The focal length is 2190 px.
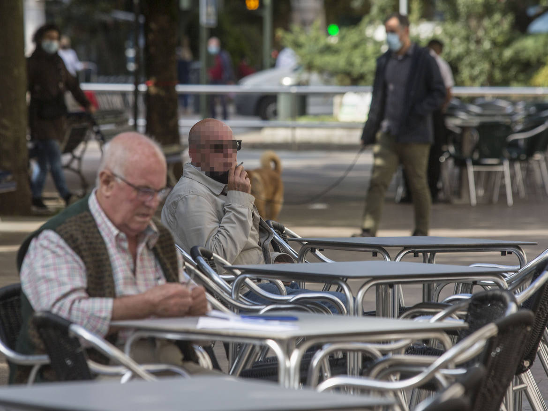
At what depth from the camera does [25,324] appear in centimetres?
660

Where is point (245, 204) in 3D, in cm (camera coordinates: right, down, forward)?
(-13, -1, 975)

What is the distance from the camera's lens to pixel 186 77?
203 feet

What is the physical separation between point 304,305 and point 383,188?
11067 mm

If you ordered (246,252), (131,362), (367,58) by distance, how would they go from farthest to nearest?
1. (367,58)
2. (246,252)
3. (131,362)

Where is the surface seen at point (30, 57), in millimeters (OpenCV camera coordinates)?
(-2713, -1644, 24349)

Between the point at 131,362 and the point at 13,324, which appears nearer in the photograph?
the point at 131,362

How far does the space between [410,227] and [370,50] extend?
26.2 m

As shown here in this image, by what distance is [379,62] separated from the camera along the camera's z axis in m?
20.3

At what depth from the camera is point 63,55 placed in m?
43.5

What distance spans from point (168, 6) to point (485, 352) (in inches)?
846

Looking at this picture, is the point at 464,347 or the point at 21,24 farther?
the point at 21,24

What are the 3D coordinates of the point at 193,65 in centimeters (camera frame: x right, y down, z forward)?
(-281, -491, 7662)

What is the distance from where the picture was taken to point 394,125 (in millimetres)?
19567

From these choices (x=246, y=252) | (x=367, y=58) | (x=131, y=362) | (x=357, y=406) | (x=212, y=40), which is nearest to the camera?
(x=357, y=406)

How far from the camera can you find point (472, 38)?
54.7 metres

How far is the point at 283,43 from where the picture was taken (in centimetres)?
5053

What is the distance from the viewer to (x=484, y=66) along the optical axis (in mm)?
53895

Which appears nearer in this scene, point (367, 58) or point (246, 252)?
point (246, 252)

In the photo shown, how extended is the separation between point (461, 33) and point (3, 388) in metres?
49.8

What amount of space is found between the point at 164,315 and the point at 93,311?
11.7 inches

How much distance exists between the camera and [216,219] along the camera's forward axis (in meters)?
9.91

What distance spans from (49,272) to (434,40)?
70.8 feet
